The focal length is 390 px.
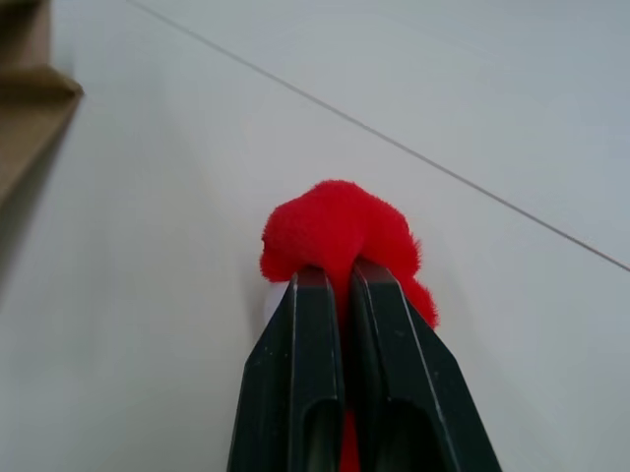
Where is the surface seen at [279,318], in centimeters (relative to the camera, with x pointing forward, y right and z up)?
(7.1, -0.6, -1.5)

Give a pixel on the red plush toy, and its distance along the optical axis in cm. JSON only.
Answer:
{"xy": [339, 236], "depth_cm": 8.8}

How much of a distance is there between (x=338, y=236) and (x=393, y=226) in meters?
0.021

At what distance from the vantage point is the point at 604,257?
6.56 inches

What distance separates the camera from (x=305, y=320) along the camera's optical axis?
0.066m

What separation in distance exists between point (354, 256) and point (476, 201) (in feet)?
0.410

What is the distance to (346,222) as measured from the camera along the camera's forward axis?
92mm

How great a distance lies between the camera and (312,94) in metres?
0.239

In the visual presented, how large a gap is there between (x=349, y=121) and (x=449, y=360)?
0.605ft

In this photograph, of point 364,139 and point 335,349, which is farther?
point 364,139

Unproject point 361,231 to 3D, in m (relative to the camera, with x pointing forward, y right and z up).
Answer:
(0.093, 0.012, 0.001)

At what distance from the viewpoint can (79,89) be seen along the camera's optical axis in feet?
0.721

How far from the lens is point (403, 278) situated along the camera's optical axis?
0.335 feet

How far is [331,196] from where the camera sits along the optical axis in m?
0.101

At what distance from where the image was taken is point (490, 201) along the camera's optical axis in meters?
0.187

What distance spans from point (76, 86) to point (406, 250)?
0.211 metres

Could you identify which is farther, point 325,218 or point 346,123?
point 346,123

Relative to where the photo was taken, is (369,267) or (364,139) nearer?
(369,267)
